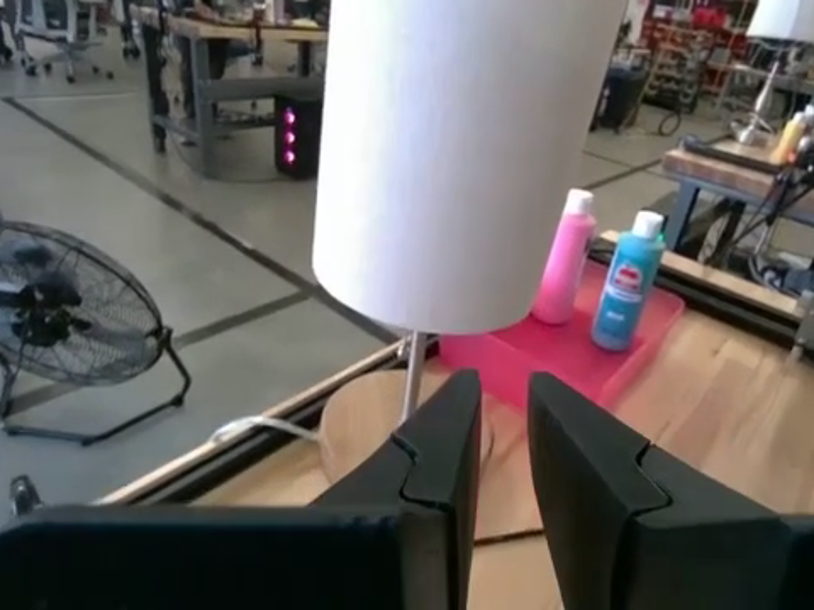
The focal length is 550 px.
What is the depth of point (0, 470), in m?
1.45
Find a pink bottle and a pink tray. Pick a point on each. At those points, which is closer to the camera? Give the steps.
Pink bottle: at (551, 307), depth ≈ 67.7 cm
Pink tray: at (507, 356), depth ≈ 51.9 cm
Comparison: 51.9 < 67.7
Answer: pink tray
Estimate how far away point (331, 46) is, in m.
0.28
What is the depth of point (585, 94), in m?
0.29
